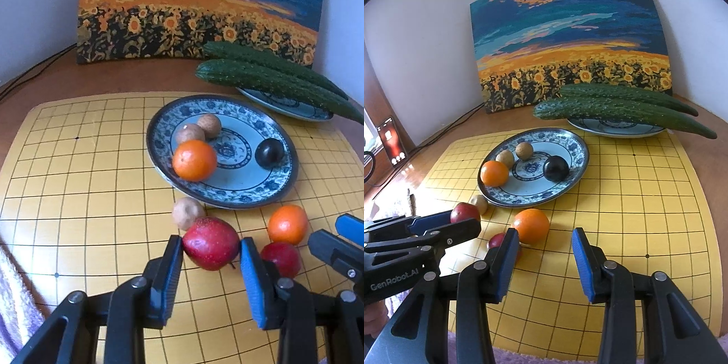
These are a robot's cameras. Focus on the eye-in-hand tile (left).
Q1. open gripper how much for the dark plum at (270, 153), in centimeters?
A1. 2.7 cm

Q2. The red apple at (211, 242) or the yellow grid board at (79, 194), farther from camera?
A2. the yellow grid board

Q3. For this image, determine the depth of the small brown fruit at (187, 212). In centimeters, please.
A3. 14.1 cm

